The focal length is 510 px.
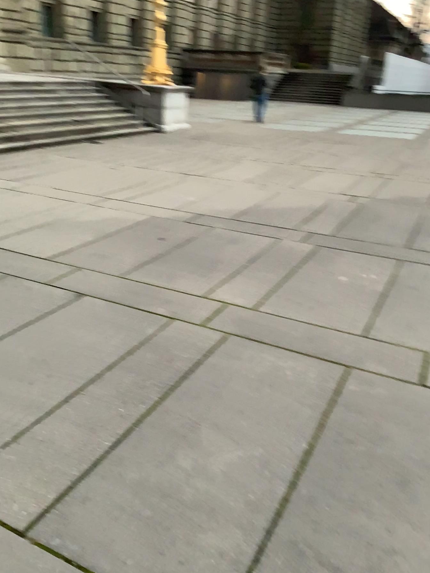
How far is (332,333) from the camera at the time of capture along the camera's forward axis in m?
3.22

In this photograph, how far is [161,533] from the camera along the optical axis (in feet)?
5.84

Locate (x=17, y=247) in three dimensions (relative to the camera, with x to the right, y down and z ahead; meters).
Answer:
(-1.71, -0.34, 4.39)

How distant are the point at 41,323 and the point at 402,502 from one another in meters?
2.21

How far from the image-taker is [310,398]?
2562 mm

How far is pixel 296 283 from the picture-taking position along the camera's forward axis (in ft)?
12.9

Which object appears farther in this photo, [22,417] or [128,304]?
[128,304]

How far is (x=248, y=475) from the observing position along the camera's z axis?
206cm

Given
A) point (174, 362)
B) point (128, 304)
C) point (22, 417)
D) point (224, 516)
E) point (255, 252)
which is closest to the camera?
point (224, 516)

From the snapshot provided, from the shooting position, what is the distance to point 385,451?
2229mm

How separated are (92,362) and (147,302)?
2.69 feet

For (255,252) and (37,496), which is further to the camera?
(255,252)

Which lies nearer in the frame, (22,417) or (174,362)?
(22,417)

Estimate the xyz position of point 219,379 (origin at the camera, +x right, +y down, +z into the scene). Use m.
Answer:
(0.02, 0.49, 2.68)

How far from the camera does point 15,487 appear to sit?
1.93 meters

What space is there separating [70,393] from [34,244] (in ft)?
7.67

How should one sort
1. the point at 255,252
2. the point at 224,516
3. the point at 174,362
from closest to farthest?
the point at 224,516 → the point at 174,362 → the point at 255,252

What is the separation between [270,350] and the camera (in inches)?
118

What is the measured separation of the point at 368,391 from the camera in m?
2.65

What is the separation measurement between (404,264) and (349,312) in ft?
4.11

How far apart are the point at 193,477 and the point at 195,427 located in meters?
0.31

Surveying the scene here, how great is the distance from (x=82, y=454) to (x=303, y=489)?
901mm

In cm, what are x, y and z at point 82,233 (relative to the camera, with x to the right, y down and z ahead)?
(-126, -51, 483)
